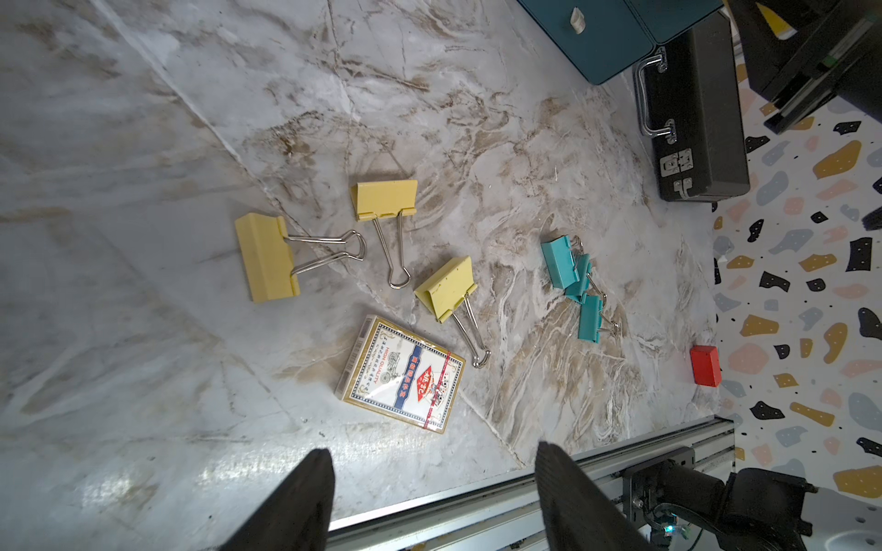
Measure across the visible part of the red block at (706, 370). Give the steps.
Real span ≈ 6.6 cm
Opposite edges: (703, 346), (709, 386)
Span in the image = √((709 - 703)² + (386 - 346)²) = 40 px
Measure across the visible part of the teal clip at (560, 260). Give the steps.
Real span ≈ 4.9 cm
Opposite edges: (554, 240), (568, 286)
Span in the image = √((568 - 554)² + (286 - 240)²) = 48 px
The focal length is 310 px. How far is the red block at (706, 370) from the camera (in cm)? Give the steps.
Distance = focal length × real span / span in the image = 310 × 6.6 / 40 = 51.1 cm
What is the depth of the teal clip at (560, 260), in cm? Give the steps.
Distance = focal length × real span / span in the image = 310 × 4.9 / 48 = 31.6 cm
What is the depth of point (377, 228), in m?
0.243
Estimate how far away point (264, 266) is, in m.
0.190
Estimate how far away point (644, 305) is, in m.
0.456
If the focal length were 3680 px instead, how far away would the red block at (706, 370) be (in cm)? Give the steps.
Distance = focal length × real span / span in the image = 3680 × 6.6 / 40 = 607.2 cm
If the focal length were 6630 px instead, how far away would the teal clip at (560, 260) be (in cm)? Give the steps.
Distance = focal length × real span / span in the image = 6630 × 4.9 / 48 = 676.8 cm
